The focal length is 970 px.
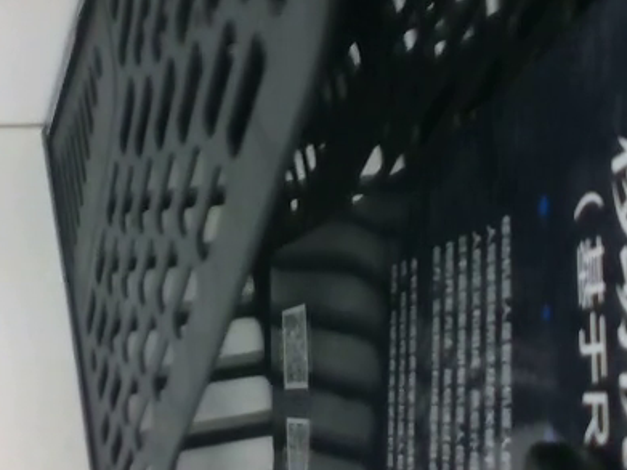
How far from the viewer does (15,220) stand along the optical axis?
0.394m

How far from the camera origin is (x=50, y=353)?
38.2 centimetres

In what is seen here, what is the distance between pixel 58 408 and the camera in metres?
0.377

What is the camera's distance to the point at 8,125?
0.406 metres

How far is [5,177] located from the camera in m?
0.398

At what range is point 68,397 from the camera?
1.246 feet

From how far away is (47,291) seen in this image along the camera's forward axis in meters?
0.390

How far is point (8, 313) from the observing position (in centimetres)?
38.1

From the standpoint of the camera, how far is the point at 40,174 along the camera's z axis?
40.5 cm

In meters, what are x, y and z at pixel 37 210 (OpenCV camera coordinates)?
(-0.114, -0.010, 0.399)
